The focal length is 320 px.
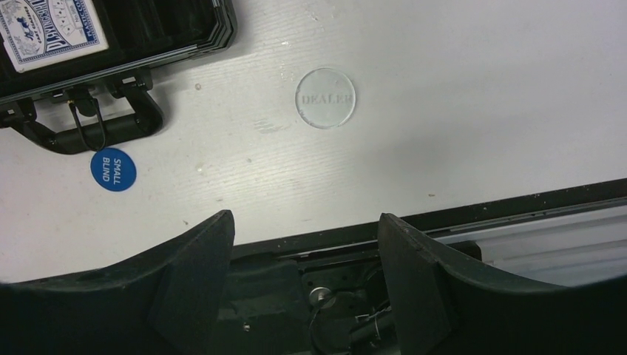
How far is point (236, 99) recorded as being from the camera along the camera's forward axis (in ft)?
1.048

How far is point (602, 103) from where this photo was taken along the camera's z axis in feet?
0.977

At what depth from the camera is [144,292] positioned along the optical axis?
2.71 inches

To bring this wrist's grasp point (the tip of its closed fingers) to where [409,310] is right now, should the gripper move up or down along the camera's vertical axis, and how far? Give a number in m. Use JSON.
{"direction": "down", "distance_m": 0.024}

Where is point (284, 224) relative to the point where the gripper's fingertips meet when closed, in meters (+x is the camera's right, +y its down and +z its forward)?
(-0.026, 0.035, 0.208)

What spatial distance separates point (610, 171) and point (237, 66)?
0.383m

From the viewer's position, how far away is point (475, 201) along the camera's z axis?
0.335 meters

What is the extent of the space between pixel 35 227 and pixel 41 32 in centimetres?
22.9

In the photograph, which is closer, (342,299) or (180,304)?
(180,304)

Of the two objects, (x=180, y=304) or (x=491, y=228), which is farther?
(x=491, y=228)

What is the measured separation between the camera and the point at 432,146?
321 millimetres

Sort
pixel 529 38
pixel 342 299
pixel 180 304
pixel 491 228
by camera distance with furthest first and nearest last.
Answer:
pixel 342 299 → pixel 491 228 → pixel 529 38 → pixel 180 304

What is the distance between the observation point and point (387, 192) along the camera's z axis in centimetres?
33.8

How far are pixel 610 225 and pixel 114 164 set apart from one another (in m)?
0.533

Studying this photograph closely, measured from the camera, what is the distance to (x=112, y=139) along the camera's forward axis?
32.2 centimetres

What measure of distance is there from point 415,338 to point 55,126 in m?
0.404

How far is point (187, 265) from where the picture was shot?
9.2 cm

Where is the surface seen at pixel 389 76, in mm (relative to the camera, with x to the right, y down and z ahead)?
(74, -95, 304)

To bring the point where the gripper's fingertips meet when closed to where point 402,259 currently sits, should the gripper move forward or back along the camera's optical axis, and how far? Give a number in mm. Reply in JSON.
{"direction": "back", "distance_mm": 41}

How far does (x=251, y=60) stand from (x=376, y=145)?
0.148m

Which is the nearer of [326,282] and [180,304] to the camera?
[180,304]

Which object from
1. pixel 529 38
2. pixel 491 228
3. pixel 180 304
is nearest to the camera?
pixel 180 304

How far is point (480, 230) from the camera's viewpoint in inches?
13.58

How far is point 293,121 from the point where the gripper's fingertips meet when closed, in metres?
0.188

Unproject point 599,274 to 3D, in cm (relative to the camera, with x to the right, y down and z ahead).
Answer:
(31.9, 10.7, 35.0)

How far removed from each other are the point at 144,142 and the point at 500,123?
36.3 centimetres

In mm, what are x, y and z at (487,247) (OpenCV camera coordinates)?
(195, 77, 350)
